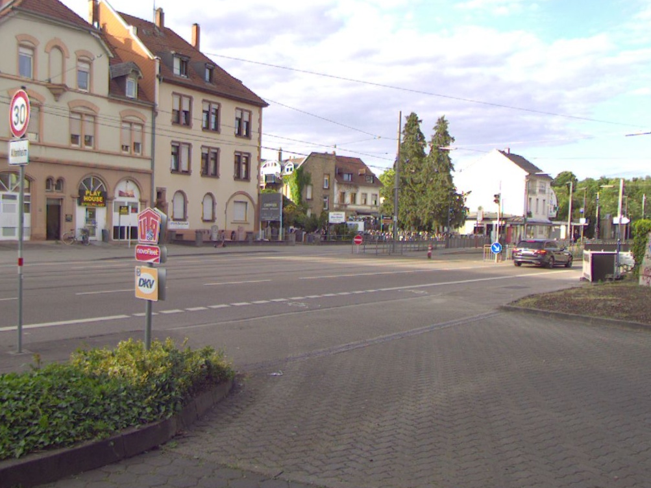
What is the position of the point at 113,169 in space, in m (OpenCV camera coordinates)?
(-13.98, -4.73, 40.62)

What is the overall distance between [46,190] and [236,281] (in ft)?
76.3

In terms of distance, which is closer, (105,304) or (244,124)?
(105,304)

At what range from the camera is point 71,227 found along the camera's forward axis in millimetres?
37870

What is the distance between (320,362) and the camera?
8279 millimetres

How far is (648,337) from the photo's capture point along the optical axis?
10337mm

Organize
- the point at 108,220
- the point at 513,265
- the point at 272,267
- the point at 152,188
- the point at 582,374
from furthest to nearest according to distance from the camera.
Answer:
the point at 152,188, the point at 108,220, the point at 513,265, the point at 272,267, the point at 582,374

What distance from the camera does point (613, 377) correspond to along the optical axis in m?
7.49

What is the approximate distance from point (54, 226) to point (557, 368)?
35186 mm

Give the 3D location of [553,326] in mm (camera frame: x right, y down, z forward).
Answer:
(3809, 1352, 11540)

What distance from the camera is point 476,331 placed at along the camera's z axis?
11146 mm

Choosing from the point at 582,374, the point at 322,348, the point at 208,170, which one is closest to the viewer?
the point at 582,374

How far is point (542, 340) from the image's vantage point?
395 inches

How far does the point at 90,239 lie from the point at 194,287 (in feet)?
80.8

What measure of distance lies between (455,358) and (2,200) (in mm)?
32828

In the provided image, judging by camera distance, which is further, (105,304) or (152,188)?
(152,188)

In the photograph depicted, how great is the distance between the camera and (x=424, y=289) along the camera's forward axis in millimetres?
19103

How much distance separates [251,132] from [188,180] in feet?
27.8

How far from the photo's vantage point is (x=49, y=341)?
8454 mm

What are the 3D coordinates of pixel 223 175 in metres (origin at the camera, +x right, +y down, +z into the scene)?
(-8.15, -5.21, 50.09)

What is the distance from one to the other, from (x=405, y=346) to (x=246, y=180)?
44119mm

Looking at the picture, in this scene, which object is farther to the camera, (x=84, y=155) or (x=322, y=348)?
(x=84, y=155)

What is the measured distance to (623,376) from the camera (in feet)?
24.8
